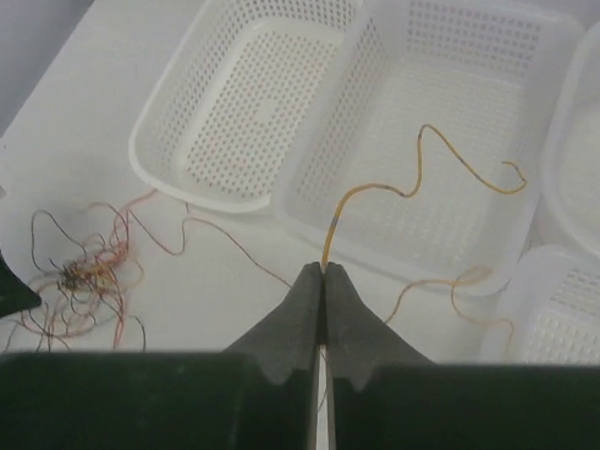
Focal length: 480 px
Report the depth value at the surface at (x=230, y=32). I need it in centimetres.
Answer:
72.9 cm
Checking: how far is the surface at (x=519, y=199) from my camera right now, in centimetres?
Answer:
48.1 cm
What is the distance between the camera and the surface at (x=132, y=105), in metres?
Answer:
0.765 m
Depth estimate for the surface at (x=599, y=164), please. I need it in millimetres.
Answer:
560 mm
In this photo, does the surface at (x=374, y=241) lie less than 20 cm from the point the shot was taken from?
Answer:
Nope
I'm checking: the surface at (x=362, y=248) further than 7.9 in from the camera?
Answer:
Yep
